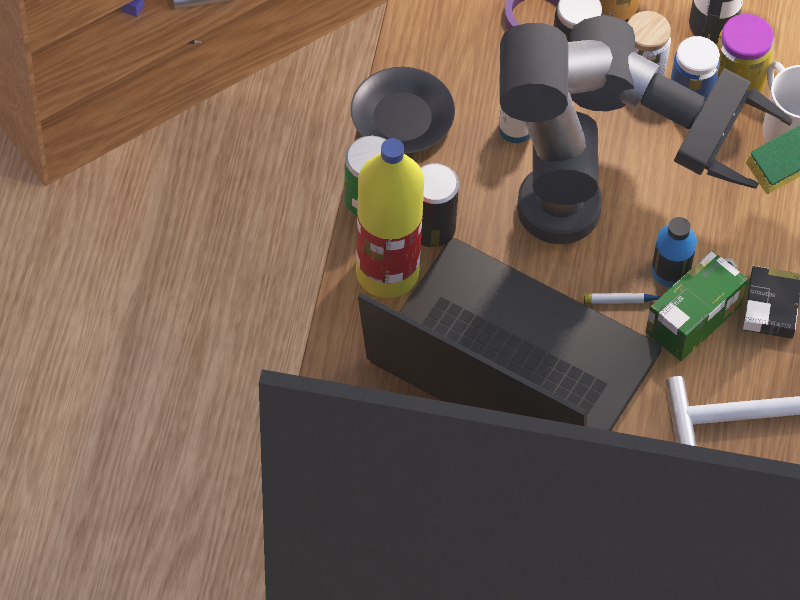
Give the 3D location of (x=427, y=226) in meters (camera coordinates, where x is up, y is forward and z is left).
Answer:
(0.102, 4.188, -0.038)

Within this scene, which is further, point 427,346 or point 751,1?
point 751,1

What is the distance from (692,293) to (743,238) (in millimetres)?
175

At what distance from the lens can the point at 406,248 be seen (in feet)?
13.430

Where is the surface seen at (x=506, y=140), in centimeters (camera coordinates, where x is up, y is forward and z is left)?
(22.9, 433.2, -15.3)

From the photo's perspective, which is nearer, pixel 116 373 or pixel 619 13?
pixel 619 13

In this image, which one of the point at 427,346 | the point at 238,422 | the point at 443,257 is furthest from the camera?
the point at 238,422

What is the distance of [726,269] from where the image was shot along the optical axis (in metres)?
4.147

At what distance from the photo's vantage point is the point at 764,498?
3.776 meters

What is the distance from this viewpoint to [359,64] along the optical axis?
5.545 metres

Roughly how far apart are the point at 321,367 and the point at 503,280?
0.285 metres

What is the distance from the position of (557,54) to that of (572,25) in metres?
0.345

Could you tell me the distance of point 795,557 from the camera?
3896mm

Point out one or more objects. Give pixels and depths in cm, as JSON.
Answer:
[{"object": "box", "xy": [696, 305], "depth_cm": 411.6}, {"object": "marker", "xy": [618, 298], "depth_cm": 418.7}]

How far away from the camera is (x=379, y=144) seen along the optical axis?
4.192 meters

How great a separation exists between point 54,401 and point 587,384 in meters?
1.353

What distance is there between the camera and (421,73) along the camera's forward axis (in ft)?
14.318

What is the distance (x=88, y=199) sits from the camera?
17.655 feet
